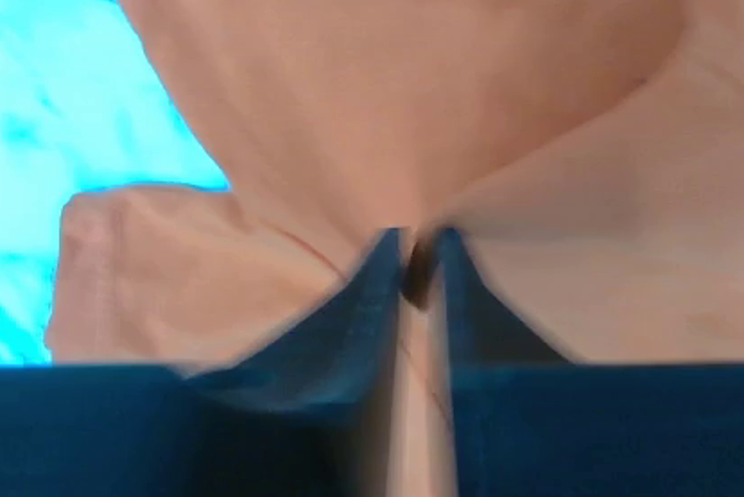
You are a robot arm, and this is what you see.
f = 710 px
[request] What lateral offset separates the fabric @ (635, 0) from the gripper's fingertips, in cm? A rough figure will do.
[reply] right 5
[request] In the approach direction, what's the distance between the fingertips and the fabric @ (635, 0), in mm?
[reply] 57
